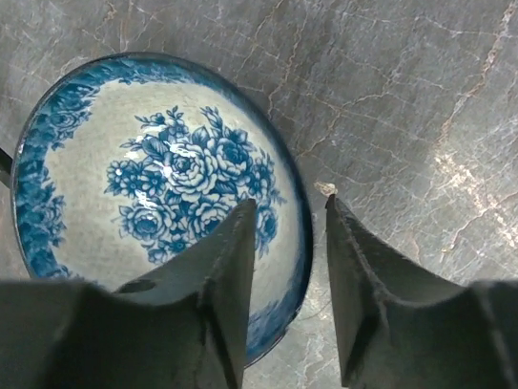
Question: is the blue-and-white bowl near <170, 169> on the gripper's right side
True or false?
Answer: false

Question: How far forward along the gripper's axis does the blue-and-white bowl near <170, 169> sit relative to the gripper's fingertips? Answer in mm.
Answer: approx. 15 mm

